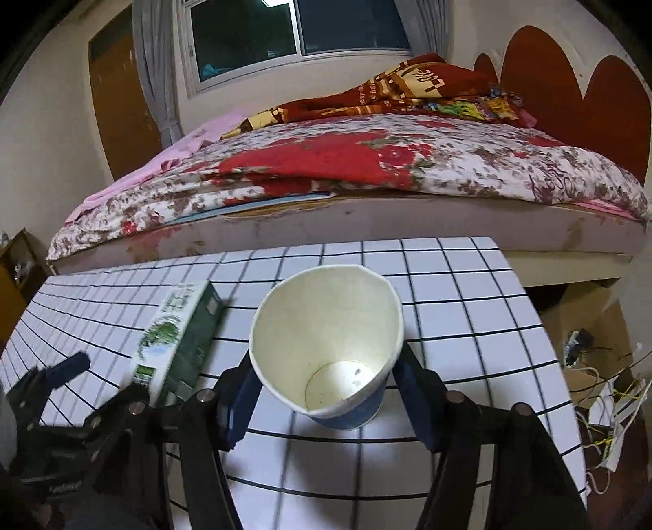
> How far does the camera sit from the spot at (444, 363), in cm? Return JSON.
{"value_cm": 16.0}
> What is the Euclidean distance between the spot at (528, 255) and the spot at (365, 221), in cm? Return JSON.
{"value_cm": 31.9}
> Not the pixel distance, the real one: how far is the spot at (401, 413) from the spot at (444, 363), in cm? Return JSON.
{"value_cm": 4.9}
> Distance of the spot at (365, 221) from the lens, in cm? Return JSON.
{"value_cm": 33.0}
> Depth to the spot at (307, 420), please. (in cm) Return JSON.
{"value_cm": 14.6}
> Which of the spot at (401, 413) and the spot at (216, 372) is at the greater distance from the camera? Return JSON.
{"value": "spot at (216, 372)"}
